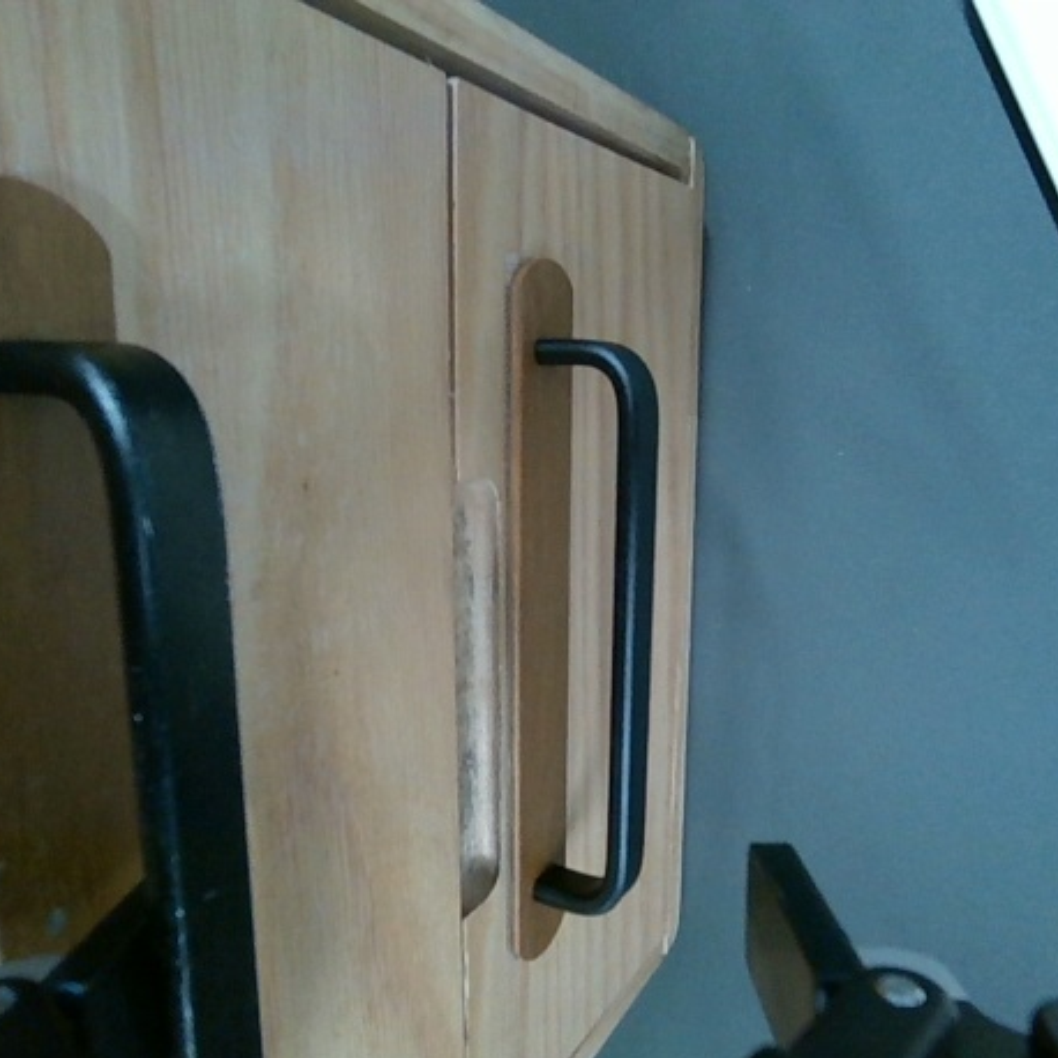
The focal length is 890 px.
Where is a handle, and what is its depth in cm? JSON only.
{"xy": [132, 398], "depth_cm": 11.0}
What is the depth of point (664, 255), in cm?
31.8
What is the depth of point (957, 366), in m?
0.312
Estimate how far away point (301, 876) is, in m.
0.188
